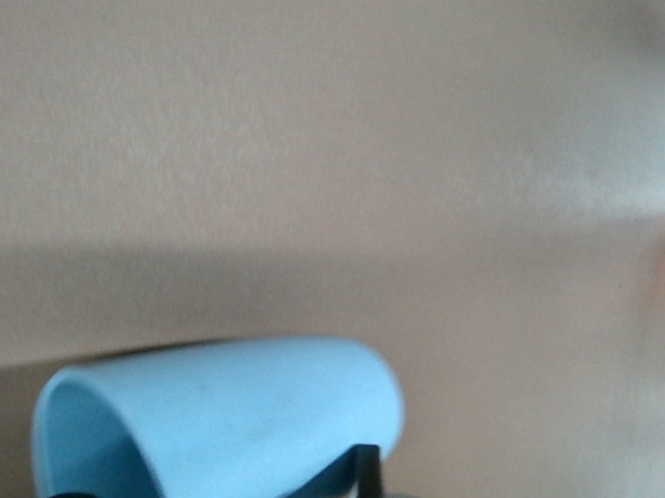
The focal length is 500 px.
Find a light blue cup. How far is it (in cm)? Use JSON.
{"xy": [226, 434], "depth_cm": 12.1}
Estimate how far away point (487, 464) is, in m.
0.336
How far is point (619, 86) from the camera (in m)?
0.401
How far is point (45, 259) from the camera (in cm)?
14.8
